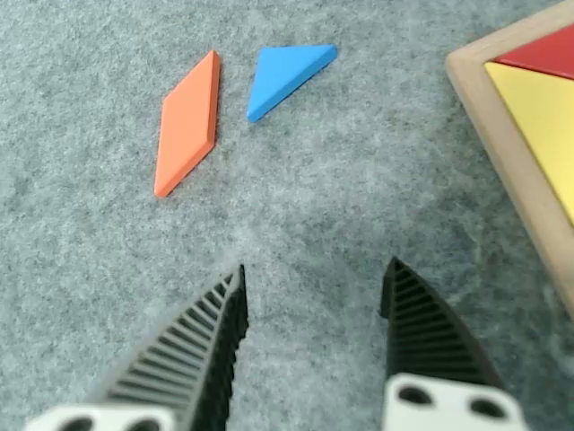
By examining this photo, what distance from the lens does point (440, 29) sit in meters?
0.175

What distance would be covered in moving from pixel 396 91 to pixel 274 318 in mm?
110

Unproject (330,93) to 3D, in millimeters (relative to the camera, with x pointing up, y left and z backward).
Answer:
(53, -23, -181)

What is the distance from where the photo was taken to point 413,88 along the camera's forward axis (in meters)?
0.172

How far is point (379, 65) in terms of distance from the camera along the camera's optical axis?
179 millimetres

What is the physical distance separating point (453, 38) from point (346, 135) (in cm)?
6.0

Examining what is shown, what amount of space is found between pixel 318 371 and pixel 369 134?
0.099 meters

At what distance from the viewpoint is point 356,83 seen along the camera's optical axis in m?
0.180

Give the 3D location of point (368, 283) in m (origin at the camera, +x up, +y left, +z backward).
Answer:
(-0.029, -0.036, -0.164)

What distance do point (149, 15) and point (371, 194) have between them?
0.578 ft

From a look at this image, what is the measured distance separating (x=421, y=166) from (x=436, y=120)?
20mm

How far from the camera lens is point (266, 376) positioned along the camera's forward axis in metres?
0.168

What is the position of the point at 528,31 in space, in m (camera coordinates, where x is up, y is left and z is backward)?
(0.066, -0.091, -0.149)

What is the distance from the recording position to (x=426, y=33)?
0.176 meters

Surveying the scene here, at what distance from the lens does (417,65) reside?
174 millimetres

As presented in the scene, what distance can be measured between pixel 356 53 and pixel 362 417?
0.152 metres

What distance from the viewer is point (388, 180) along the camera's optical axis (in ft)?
0.548

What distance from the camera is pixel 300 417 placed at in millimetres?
162
